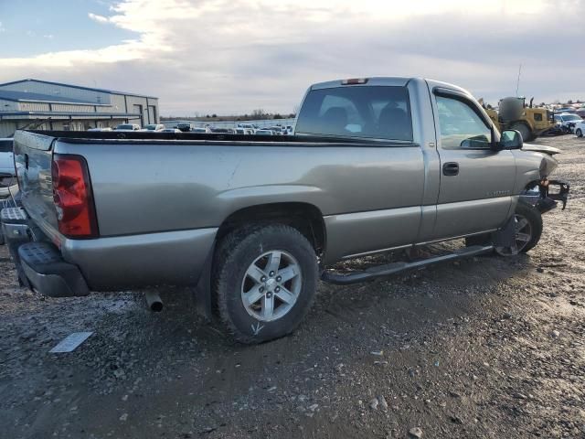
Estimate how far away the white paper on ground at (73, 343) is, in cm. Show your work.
Opposite edges: (49, 352), (92, 331)
Real size ≈ 37.1 cm
Size in pixels = sqrt((92 - 49)^2 + (352 - 331)^2) = 48 px
Focal length ≈ 480 px
Depth = focal length * real size / size in pixels = 480 * 37.1 / 48 = 371.0 cm
